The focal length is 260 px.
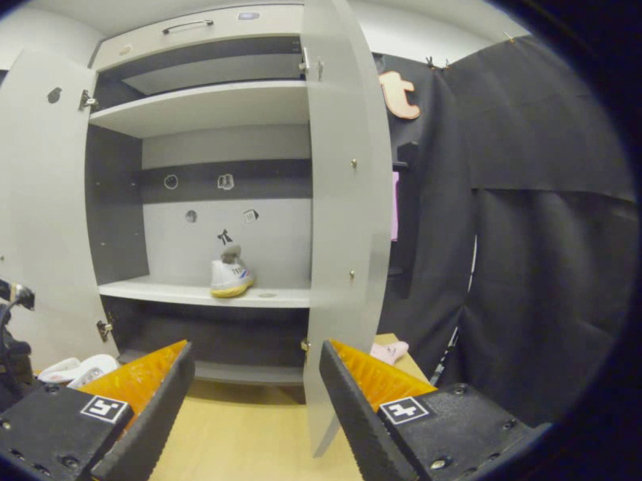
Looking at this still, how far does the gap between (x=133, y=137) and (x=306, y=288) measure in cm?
65.5

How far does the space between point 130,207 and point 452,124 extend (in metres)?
1.282

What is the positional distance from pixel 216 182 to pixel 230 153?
0.102m

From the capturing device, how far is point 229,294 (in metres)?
0.437

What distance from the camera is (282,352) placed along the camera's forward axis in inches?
22.26

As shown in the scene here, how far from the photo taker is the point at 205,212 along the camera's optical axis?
0.657 m

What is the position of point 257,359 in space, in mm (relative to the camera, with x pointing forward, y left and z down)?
(524, 134, 317)

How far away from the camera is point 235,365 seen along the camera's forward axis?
0.490 metres

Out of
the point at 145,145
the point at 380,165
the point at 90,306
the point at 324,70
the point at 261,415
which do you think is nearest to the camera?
the point at 380,165

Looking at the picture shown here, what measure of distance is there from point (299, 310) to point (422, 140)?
0.883 meters

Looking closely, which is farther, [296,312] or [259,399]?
[296,312]

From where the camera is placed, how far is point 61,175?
26.9 cm

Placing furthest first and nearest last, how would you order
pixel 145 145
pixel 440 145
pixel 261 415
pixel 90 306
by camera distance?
pixel 440 145, pixel 145 145, pixel 261 415, pixel 90 306

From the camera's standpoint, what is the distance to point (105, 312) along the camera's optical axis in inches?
15.86

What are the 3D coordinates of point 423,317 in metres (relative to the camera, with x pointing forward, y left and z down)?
(1.058, -0.486, 0.381)

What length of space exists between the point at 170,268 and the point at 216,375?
405 mm

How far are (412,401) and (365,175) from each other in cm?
15.6

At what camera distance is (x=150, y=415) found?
0.056m

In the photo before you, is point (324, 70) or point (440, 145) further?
point (440, 145)

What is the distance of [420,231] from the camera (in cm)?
99.0

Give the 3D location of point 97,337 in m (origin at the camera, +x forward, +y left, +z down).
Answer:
(0.355, 0.464, 0.246)

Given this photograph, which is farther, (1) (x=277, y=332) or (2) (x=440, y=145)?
(2) (x=440, y=145)

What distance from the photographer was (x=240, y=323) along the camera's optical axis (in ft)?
2.262
